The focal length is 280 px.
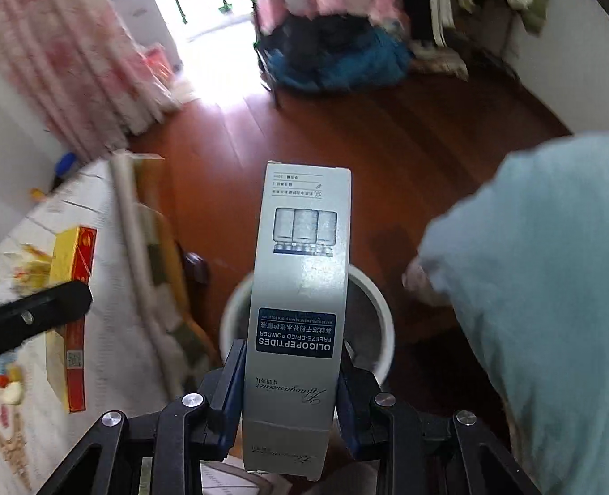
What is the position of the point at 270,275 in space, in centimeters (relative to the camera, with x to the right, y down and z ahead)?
(-1.2, 1.0, 9.9)

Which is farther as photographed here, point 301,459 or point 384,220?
point 384,220

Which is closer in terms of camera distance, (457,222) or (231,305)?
(457,222)

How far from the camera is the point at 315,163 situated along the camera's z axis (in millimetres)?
854

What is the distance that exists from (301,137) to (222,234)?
1.456 ft

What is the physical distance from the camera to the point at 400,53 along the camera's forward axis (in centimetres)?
87.8

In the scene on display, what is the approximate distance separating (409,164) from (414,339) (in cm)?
54.5

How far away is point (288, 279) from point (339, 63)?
41.10 inches

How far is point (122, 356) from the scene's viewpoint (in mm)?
236

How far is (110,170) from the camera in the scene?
354 mm

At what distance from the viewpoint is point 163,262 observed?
0.443 metres

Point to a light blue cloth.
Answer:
(550, 295)

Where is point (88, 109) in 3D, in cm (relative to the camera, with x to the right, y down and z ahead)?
(-88.6, -61.9, 78.6)

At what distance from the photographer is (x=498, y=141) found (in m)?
0.870

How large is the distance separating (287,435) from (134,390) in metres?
0.240

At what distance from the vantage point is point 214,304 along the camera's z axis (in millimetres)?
676

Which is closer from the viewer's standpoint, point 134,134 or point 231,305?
point 231,305

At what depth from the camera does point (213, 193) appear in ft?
2.757
